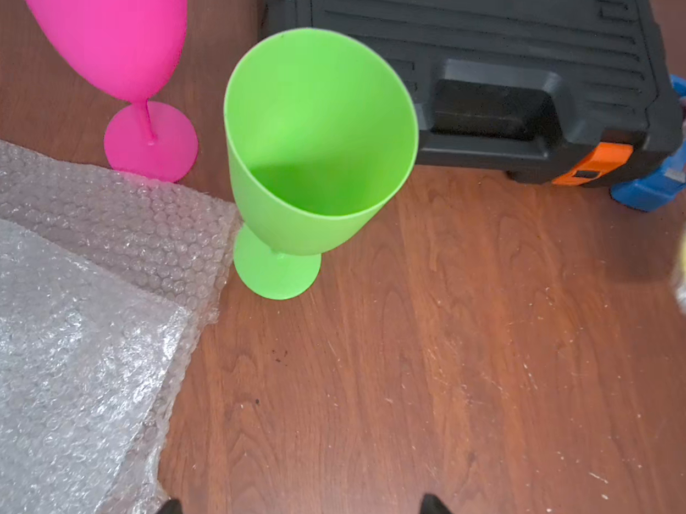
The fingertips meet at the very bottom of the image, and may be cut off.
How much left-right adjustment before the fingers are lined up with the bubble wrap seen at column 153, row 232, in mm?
Left by 119 millimetres
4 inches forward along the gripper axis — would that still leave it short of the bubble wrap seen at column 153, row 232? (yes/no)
Yes
